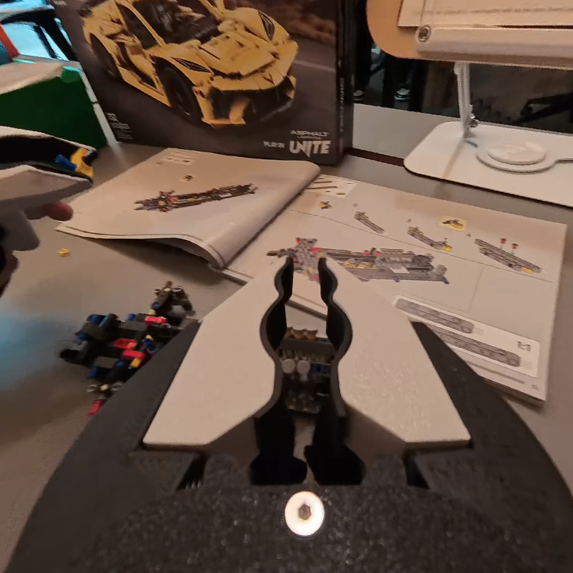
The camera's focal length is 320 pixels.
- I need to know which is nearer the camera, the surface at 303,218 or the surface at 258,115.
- The surface at 303,218.
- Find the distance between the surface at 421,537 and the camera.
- 0.045 m.
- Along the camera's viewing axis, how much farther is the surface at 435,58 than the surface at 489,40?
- 0.046 m.
